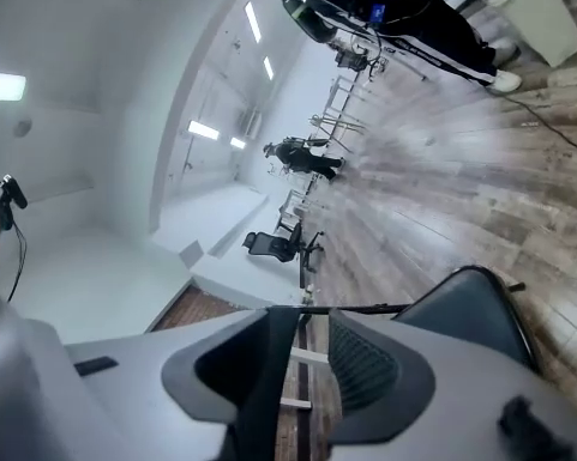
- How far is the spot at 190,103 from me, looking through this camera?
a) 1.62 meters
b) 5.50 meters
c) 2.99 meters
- c) 2.99 meters
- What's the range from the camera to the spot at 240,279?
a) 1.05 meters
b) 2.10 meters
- b) 2.10 meters
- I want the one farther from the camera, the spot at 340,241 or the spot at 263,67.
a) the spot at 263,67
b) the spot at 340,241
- a) the spot at 263,67
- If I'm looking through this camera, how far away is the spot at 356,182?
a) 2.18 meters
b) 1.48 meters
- a) 2.18 meters
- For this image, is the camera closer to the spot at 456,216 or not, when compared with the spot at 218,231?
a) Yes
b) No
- a) Yes
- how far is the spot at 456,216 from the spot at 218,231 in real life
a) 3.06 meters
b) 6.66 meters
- a) 3.06 meters
